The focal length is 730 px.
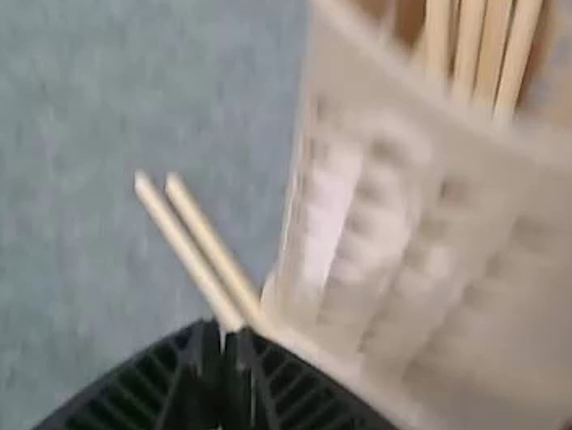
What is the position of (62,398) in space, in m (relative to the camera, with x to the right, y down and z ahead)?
(-0.076, 0.062, 0.248)

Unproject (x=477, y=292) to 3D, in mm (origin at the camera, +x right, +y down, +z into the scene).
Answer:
(42, 17, 160)

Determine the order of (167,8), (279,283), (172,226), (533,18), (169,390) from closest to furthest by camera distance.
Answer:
(169,390)
(533,18)
(279,283)
(172,226)
(167,8)

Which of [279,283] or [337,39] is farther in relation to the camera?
[279,283]

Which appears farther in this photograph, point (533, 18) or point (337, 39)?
point (533, 18)

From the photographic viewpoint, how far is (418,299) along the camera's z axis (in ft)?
0.592

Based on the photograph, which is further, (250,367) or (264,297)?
(264,297)

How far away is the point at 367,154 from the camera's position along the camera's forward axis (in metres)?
0.148

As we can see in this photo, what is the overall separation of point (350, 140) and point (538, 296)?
4.9 cm

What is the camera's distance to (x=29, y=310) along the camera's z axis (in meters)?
0.262

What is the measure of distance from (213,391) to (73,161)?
192 mm

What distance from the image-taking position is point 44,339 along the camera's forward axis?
0.844ft

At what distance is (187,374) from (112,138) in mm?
199

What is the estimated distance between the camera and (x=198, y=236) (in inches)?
10.87

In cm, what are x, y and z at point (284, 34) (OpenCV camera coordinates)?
(-0.1, -8.0, 32.4)

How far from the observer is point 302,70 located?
315mm

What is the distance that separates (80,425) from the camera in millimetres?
98

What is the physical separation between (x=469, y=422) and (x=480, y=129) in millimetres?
130

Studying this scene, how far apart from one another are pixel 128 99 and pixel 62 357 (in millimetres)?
111

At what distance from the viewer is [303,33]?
0.325 meters

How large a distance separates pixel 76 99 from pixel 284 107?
86mm

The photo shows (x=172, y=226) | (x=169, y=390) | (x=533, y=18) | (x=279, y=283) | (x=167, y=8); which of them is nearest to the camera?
(x=169, y=390)

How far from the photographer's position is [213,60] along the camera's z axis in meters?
0.316
